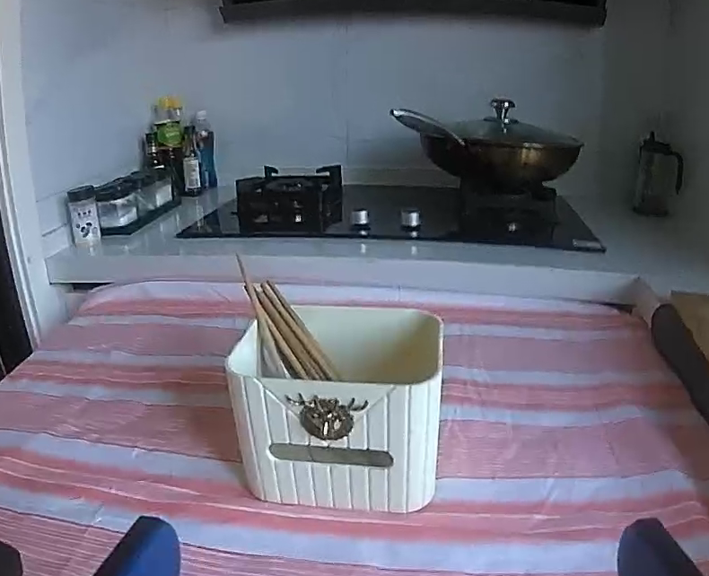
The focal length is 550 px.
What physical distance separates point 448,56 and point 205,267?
2.549 ft

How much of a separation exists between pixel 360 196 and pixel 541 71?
0.530 metres

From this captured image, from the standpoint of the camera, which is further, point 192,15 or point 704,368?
point 192,15

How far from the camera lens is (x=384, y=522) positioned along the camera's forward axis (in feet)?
1.335

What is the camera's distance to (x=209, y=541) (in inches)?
15.34

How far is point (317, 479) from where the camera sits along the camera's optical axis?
41.3 cm

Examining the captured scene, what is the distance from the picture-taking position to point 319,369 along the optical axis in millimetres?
471

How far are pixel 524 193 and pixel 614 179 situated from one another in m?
0.416

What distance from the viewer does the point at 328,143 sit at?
4.406ft

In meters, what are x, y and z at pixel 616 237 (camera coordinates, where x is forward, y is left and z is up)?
(0.940, -0.479, 0.104)

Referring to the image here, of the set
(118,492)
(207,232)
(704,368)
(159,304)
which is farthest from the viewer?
(207,232)

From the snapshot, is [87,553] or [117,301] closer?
[87,553]

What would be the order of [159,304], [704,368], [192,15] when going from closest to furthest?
[704,368], [159,304], [192,15]

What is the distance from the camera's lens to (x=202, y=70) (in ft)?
4.316

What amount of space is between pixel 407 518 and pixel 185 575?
181mm

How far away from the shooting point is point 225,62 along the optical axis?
51.27 inches

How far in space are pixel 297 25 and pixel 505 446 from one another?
1139mm

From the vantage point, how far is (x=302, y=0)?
1138 mm

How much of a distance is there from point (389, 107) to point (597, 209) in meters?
0.543

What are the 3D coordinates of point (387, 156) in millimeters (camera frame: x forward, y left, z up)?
(1333, -77, 324)

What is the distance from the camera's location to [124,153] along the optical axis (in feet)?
3.840

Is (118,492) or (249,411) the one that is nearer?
(249,411)

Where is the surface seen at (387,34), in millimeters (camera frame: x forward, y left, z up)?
(1226, -68, 611)
